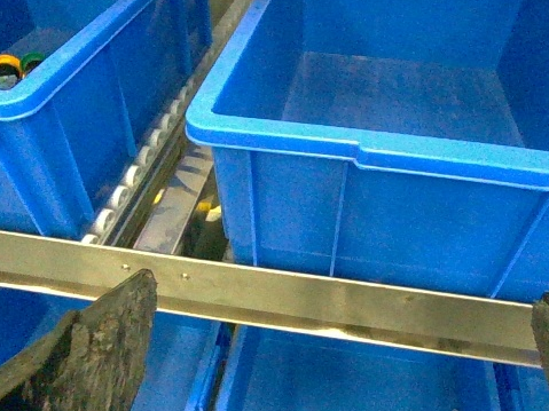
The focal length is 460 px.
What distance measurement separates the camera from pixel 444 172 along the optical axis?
0.272 m

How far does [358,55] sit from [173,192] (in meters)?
0.428

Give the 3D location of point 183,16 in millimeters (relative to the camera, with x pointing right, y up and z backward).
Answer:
(-119, 249, -603)

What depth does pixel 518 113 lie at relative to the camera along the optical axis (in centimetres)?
58.6

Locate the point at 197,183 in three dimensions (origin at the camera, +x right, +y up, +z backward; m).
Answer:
(-0.085, 0.025, -0.517)

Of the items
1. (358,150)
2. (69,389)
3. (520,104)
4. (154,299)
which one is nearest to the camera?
(69,389)

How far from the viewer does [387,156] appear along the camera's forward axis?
27.5cm

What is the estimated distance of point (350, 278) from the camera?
1.326 feet

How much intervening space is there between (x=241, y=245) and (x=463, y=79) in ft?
1.647

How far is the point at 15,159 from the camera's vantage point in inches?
14.67

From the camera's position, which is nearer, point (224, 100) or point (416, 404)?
point (224, 100)

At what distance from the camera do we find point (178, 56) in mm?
629

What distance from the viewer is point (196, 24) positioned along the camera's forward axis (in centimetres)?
65.2

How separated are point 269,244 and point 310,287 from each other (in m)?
0.049

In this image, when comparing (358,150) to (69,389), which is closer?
(69,389)

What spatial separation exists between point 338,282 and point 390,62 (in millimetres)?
512

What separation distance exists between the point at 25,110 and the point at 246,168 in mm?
161

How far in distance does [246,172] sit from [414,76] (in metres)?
0.485

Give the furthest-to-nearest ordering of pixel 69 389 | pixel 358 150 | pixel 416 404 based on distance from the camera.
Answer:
pixel 416 404, pixel 358 150, pixel 69 389

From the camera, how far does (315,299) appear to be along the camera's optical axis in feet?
1.267

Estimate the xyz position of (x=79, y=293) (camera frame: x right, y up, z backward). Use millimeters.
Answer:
(-180, -82, -437)

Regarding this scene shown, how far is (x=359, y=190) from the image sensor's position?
319 mm
